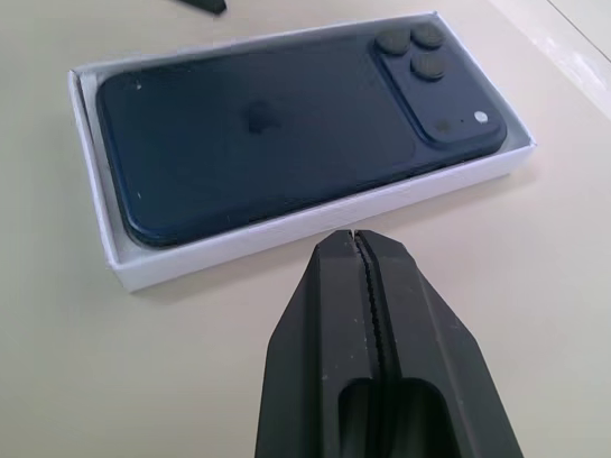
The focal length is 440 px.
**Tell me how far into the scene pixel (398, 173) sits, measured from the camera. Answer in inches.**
6.9 inches.

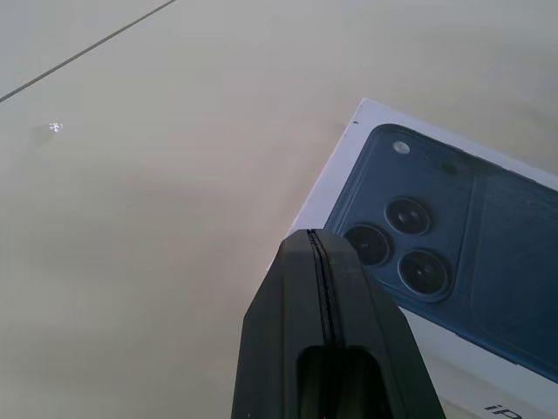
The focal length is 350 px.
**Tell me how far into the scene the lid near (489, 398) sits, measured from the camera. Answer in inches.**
3.7 inches.

